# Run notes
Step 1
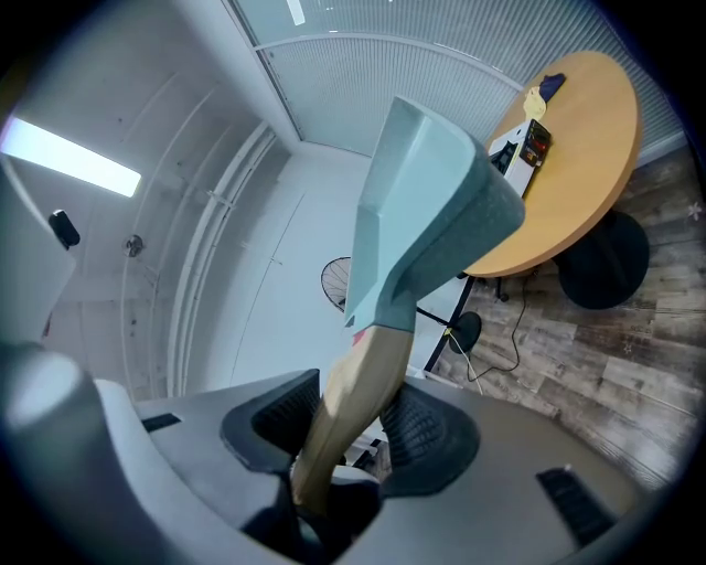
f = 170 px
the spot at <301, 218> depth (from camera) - 5.4 ft
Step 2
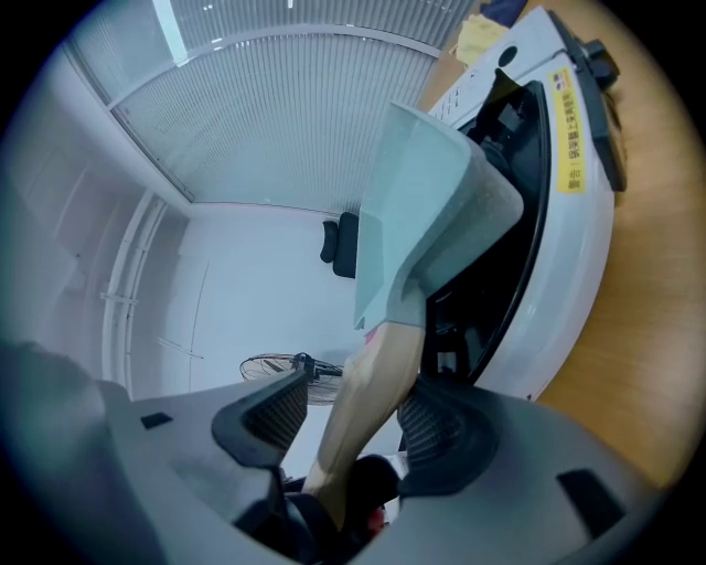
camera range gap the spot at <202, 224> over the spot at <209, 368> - 0.7 ft
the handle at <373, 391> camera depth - 0.2 ft
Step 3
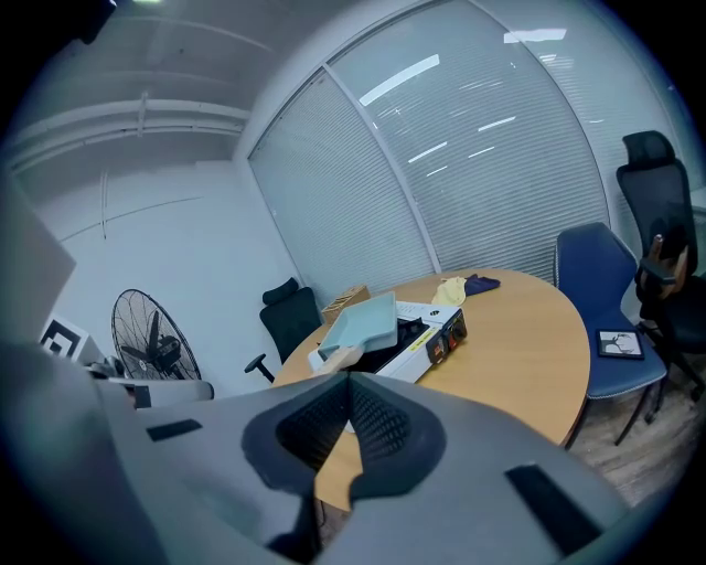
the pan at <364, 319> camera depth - 1.4 ft
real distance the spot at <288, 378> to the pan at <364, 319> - 1.1 ft
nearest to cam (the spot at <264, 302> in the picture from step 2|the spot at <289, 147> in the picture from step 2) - The spot at <289, 147> in the picture from step 2
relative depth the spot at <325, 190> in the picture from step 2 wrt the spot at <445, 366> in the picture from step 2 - 2.7 ft
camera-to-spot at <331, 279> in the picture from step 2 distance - 4.3 ft
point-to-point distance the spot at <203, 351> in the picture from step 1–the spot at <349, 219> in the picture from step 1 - 8.5 ft
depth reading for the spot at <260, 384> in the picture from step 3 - 3.6 ft
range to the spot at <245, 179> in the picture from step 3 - 4.2 ft
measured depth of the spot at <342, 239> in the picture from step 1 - 5.2 ft
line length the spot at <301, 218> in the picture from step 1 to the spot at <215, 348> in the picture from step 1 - 6.5 ft
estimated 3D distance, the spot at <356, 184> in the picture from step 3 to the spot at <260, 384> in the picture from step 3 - 5.2 ft
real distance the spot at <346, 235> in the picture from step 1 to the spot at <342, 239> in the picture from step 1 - 0.2 ft
